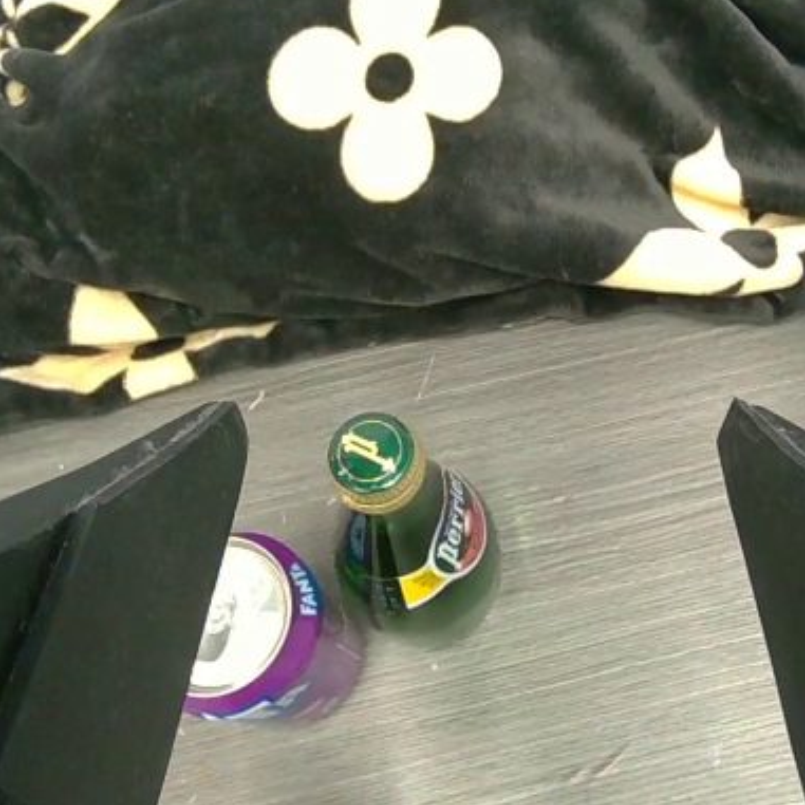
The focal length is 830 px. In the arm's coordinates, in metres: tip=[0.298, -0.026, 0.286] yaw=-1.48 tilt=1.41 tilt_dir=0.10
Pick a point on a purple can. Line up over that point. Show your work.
Purple can: at (279, 651)
Where the gripper would land: (511, 661)
Offset right in the picture: about -0.078 m
Offset up in the picture: about -0.013 m
Picture right, in the arm's axes = (cos(yaw), sin(yaw)) = (cos(-1.48), sin(-1.48)) = (0.091, -0.996)
Picture up, in the arm's axes = (-sin(yaw), cos(yaw)) = (0.996, 0.091)
Move = offset right * picture right + offset up * picture up = -0.078 * (0.091, -0.996) + (-0.013) * (0.996, 0.091) = (-0.020, 0.077) m
Goal = tip + move = (0.298, -0.026) + (-0.020, 0.077) = (0.278, 0.051) m
Distance to move = sqrt((-0.020)^2 + 0.077^2) = 0.080 m
Already lined up (within 0.02 m)? 0.080 >= 0.02, so no
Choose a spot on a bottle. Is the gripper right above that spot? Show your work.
Bottle: at (421, 556)
Where the gripper would land: (511, 661)
Offset right in the picture: about -0.027 m
Offset up in the picture: about 0.013 m
Picture right, in the arm's axes = (cos(yaw), sin(yaw)) = (cos(-1.48), sin(-1.48)) = (0.091, -0.996)
Picture up, in the arm's axes = (-sin(yaw), cos(yaw)) = (0.996, 0.091)
Move = offset right * picture right + offset up * picture up = -0.027 * (0.091, -0.996) + 0.013 * (0.996, 0.091) = (0.010, 0.028) m
Goal = tip + move = (0.298, -0.026) + (0.010, 0.028) = (0.308, 0.002) m
Distance to move = sqrt(0.010^2 + 0.028^2) = 0.030 m
Lined up (within 0.02 m)? 0.030 >= 0.02, so no
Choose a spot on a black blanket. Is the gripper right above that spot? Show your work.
Black blanket: at (364, 75)
Where the gripper would land: (511, 661)
Offset right in the picture: about -0.062 m
Offset up in the picture: about 0.229 m
Picture right, in the arm's axes = (cos(yaw), sin(yaw)) = (cos(-1.48), sin(-1.48)) = (0.091, -0.996)
Picture up, in the arm's axes = (-sin(yaw), cos(yaw)) = (0.996, 0.091)
Move = offset right * picture right + offset up * picture up = -0.062 * (0.091, -0.996) + 0.229 * (0.996, 0.091) = (0.222, 0.083) m
Goal = tip + move = (0.298, -0.026) + (0.222, 0.083) = (0.520, 0.057) m
Distance to move = sqrt(0.222^2 + 0.083^2) = 0.237 m
Lined up (within 0.02 m)? 0.237 >= 0.02, so no
